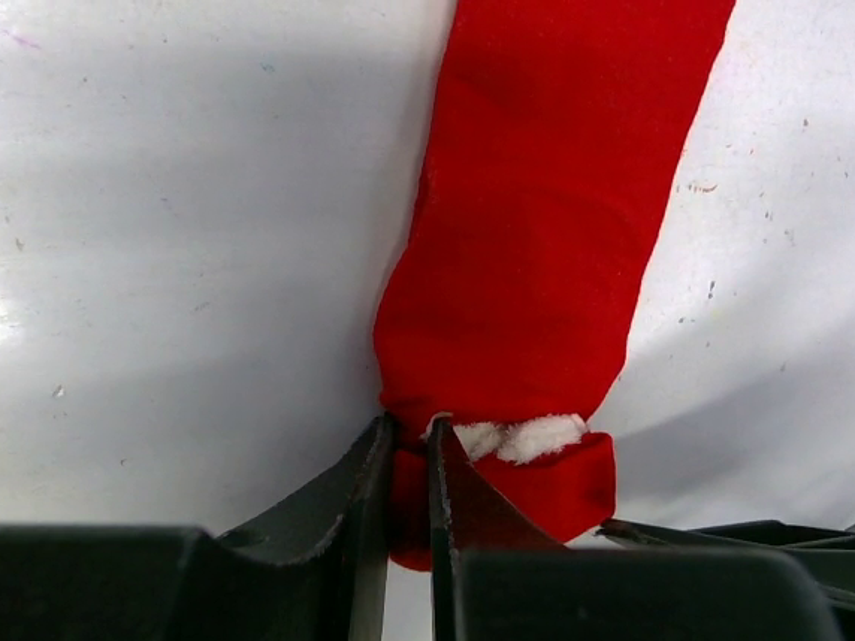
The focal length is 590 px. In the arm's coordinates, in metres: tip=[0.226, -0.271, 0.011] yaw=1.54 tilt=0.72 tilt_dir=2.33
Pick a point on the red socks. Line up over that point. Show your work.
Red socks: pixel (558, 224)
Spot straight below the gripper: (409, 428)
Gap right in the image ≈ 0.042 m
Gap up in the image ≈ 0.049 m
Image right, in the arm's axes = (cos(yaw), sin(yaw)) = (cos(1.54), sin(1.54)) = (0.031, 1.000)
Image up, in the arm's axes = (-sin(yaw), cos(yaw)) = (-1.000, 0.031)
Move = gap right × image right + gap up × image up = 0.042 × (0.031, 1.000) + 0.049 × (-1.000, 0.031) = (-0.048, 0.044) m
New position = tip + move = (0.226, -0.271) + (-0.048, 0.044) = (0.178, -0.227) m
Distance to move = √((-0.048)² + 0.044²) = 0.065 m
Lined up to begin with (within 0.02 m)? 0.065 ≥ 0.02, so no
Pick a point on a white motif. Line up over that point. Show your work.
White motif: pixel (520, 438)
Spot straight below the gripper: (409, 428)
Gap right in the image ≈ 0.032 m
Gap up in the image ≈ -0.009 m
Image right, in the arm's axes = (cos(yaw), sin(yaw)) = (cos(1.54), sin(1.54)) = (0.031, 1.000)
Image up, in the arm's axes = (-sin(yaw), cos(yaw)) = (-1.000, 0.031)
Move = gap right × image right + gap up × image up = 0.032 × (0.031, 1.000) + (-0.009) × (-1.000, 0.031) = (0.010, 0.032) m
New position = tip + move = (0.226, -0.271) + (0.010, 0.032) = (0.236, -0.239) m
Distance to move = √(0.010² + 0.032²) = 0.034 m
Lined up to begin with (within 0.02 m)? 0.034 ≥ 0.02, so no
